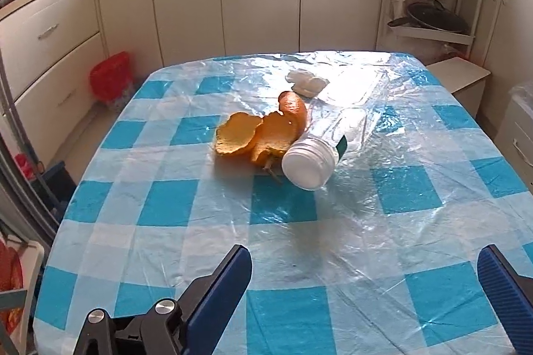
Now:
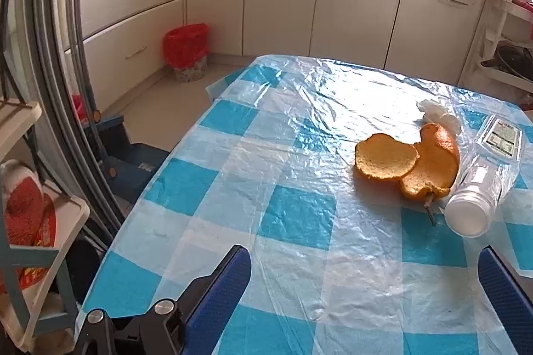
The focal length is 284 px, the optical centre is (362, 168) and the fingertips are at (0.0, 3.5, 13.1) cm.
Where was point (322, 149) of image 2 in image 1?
[193, 140]
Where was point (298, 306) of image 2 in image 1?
[163, 276]
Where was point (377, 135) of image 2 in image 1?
[234, 115]
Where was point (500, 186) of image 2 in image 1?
[340, 133]
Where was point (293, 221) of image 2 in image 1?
[163, 207]
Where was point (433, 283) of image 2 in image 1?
[279, 240]
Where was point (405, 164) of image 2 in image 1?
[251, 134]
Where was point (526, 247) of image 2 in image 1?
[396, 190]
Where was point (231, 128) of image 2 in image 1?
[124, 144]
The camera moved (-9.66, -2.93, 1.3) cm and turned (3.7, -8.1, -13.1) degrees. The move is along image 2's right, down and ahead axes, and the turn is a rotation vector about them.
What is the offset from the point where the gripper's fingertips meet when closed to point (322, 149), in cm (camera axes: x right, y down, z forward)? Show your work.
Match in image 1: (193, 140)
Lens distortion: too large to triangulate
Depth ≈ 28.2 cm
Right of the camera = (x - centre x) · depth / focal length = (322 - 362) · 28.2 / 284 = -4.0 cm
Down from the camera = (y - centre y) · depth / focal length = (149 - 168) · 28.2 / 284 = -1.9 cm
From the fingertips = (right, down, depth) - fingertips = (-4.0, -1.9, 28.2) - (0.0, 3.5, 13.1) = (-4.0, -5.4, 15.1) cm
Between the fingers? no
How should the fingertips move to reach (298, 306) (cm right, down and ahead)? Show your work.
Match in image 1: (163, 276)
Lens distortion: too large to triangulate
Depth ≈ 15.9 cm
Right of the camera ≈ -4.0 cm
Down from the camera ≈ 8.6 cm
From the fingertips = (right, down, depth) - fingertips = (-4.0, 8.6, 15.9) - (0.0, 3.5, 13.1) = (-4.0, 5.1, 2.8) cm
Between the fingers? no
